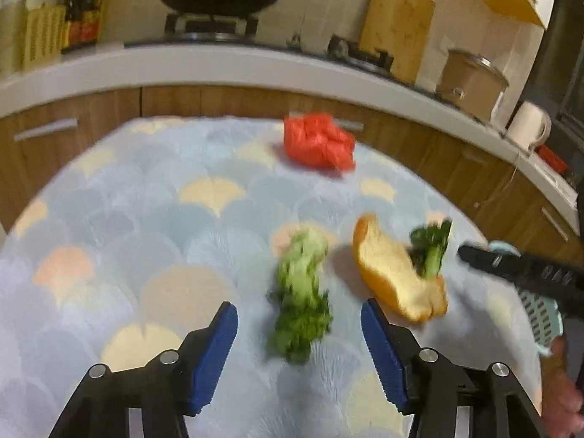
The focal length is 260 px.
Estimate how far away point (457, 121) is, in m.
0.47
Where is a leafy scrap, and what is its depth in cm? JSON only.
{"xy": [301, 299], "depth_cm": 14.9}
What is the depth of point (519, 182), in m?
0.64
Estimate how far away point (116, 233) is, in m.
0.16
